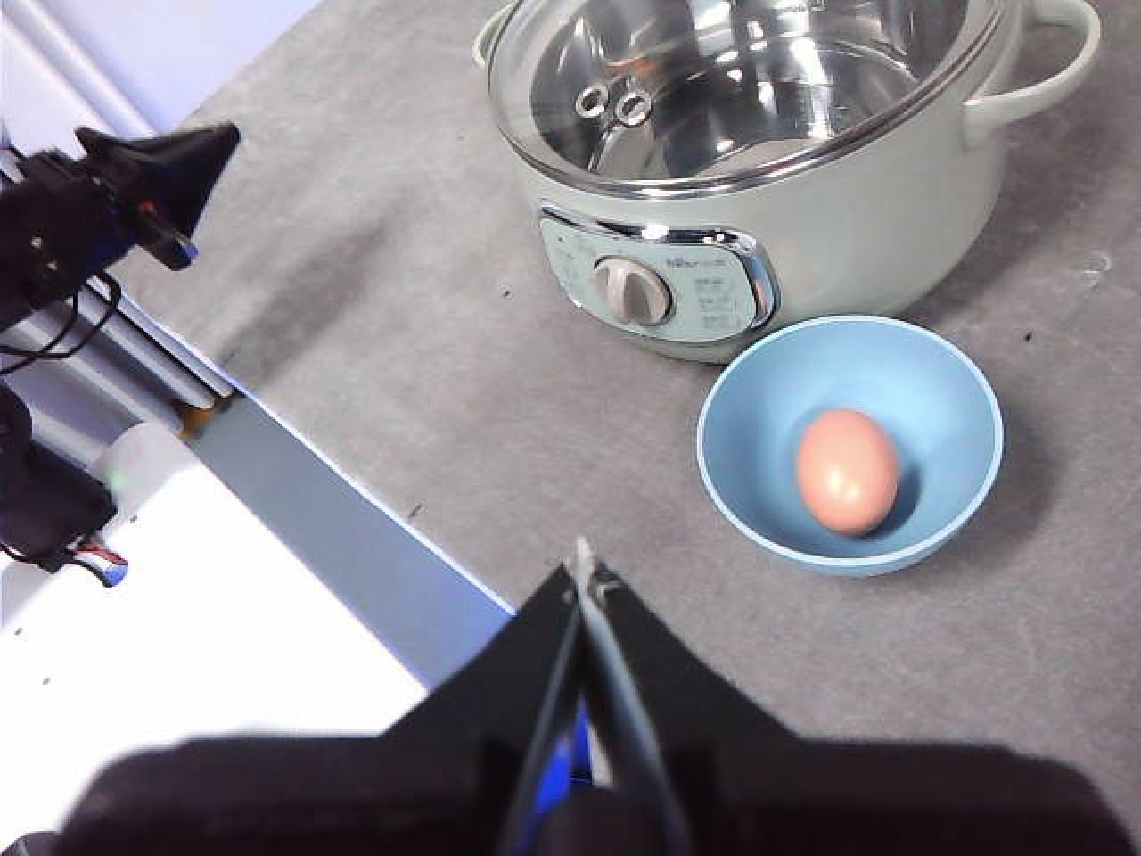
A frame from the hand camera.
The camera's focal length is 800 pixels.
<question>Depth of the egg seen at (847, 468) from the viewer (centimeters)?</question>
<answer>34.3 cm</answer>
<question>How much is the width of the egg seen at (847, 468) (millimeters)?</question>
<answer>43 mm</answer>
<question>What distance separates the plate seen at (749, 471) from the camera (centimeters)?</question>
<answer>37.1 cm</answer>
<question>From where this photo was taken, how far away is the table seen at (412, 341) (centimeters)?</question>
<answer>52.0 cm</answer>
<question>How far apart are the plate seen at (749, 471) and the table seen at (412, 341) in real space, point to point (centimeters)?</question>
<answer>25.1 cm</answer>
